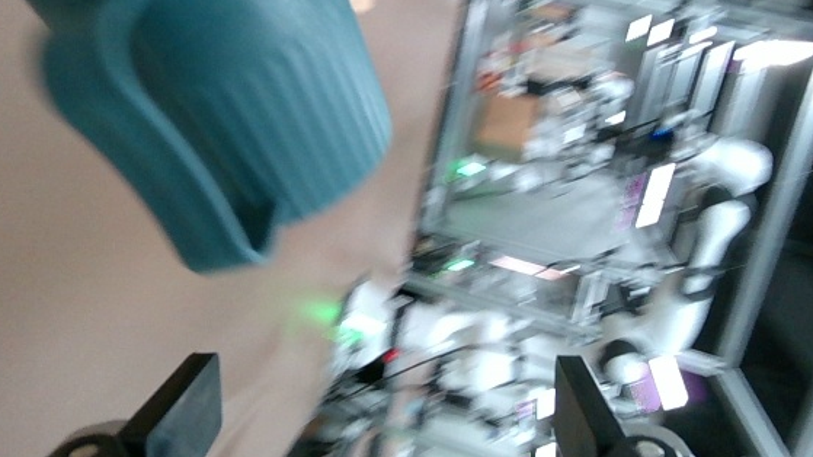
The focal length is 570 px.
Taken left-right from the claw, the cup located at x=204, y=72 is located 0.04 m to the left.
